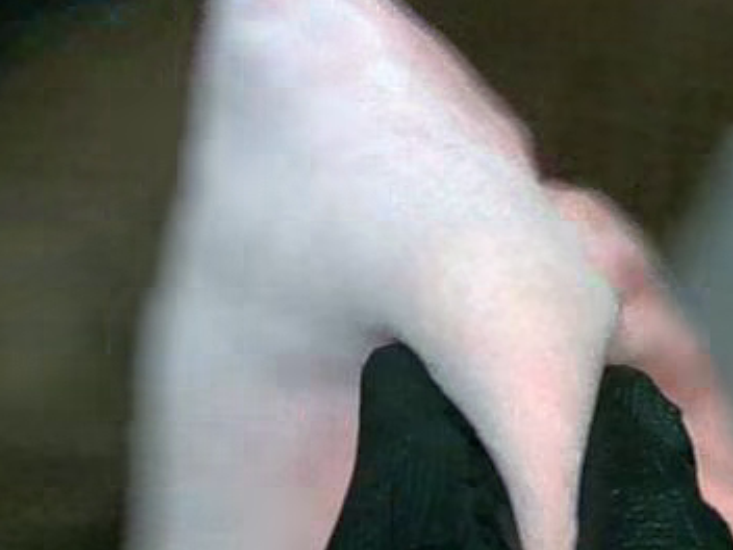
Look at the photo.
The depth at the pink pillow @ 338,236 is 11 centimetres.
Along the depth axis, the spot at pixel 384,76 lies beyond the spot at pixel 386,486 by 7 centimetres.
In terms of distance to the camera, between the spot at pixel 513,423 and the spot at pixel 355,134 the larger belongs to the spot at pixel 355,134.
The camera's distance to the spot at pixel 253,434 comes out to 13 centimetres.
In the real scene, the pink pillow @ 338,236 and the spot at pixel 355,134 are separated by 2 centimetres, point to point.
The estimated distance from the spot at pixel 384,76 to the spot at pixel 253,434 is 6 centimetres.
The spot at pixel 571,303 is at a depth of 8 centimetres.
